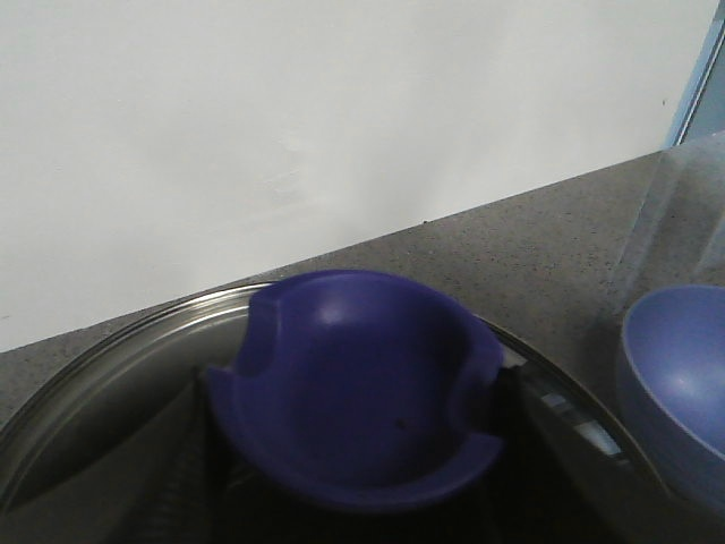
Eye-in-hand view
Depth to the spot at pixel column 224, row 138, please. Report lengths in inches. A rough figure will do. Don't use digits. fourteen inches
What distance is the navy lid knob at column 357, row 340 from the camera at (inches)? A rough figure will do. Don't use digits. five inches
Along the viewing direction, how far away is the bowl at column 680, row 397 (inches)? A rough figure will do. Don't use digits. fourteen inches
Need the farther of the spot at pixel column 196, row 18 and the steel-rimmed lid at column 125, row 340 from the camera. the spot at pixel column 196, row 18
